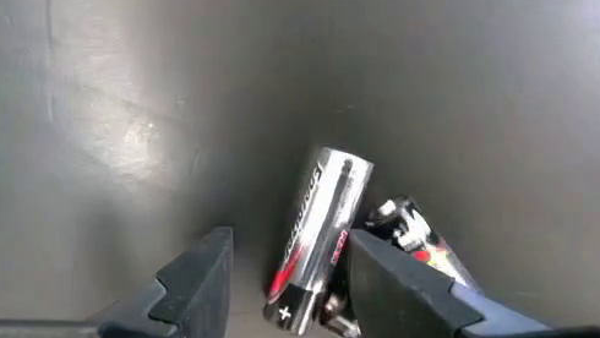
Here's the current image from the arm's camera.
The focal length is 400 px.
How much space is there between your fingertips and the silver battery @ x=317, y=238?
0.9 centimetres
